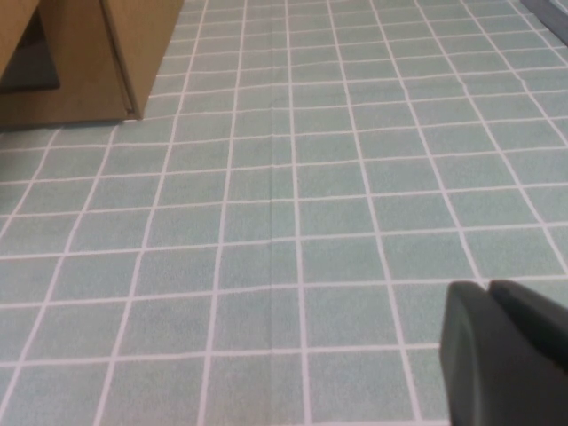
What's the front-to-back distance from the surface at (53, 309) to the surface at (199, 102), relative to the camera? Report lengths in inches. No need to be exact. 6
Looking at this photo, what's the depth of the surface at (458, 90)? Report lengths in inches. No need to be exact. 17
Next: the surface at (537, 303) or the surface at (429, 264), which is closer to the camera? surface at (537, 303)
